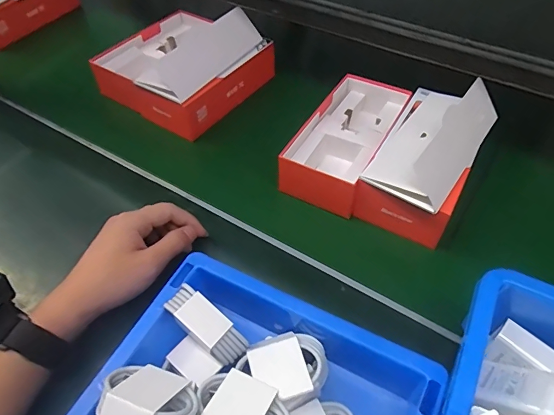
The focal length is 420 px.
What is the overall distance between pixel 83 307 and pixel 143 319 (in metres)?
0.07

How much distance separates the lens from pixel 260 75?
0.60 meters

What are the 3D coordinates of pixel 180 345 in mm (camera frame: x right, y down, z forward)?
(-75, 108, 331)

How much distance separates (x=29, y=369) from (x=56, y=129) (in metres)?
0.34

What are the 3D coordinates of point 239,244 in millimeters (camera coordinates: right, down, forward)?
(-39, 38, 437)

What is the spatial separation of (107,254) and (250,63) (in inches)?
13.21

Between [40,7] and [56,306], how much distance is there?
0.63 meters

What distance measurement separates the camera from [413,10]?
117.1 centimetres

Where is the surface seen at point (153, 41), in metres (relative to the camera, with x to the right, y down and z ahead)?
(-0.185, -0.250, 0.640)

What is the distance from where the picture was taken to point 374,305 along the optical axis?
15.18 inches

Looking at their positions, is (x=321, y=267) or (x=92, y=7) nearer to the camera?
(x=321, y=267)

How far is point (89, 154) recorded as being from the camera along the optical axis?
0.53m

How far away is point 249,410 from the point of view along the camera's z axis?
0.26m

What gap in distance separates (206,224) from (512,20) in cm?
102.4

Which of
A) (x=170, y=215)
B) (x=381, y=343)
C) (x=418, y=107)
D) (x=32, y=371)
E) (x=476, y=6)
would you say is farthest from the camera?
(x=476, y=6)

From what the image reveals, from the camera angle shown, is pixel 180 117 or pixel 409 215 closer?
pixel 409 215

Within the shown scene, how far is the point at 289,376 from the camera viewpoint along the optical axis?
29.2 centimetres

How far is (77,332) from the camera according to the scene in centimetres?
35.2

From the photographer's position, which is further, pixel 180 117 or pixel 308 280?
pixel 180 117

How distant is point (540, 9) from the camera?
1.02m

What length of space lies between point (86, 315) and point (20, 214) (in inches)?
7.66

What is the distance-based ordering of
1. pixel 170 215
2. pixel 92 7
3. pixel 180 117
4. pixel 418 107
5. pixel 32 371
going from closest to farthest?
pixel 32 371 < pixel 170 215 < pixel 418 107 < pixel 180 117 < pixel 92 7

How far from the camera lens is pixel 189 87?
545 millimetres
